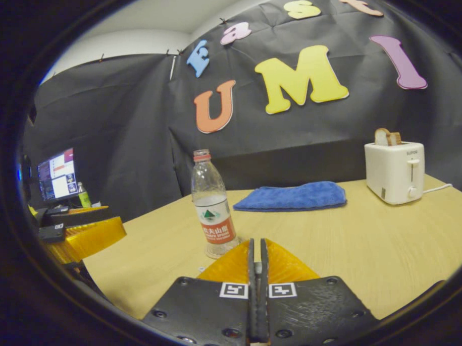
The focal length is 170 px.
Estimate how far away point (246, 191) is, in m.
0.856
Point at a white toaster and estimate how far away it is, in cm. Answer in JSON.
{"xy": [395, 165], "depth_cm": 29.6}
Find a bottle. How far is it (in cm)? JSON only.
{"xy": [207, 183], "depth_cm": 25.6}
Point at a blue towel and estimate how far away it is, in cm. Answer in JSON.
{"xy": [316, 195], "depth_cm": 50.3}
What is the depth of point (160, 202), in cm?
104.2
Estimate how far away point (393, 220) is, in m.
0.265
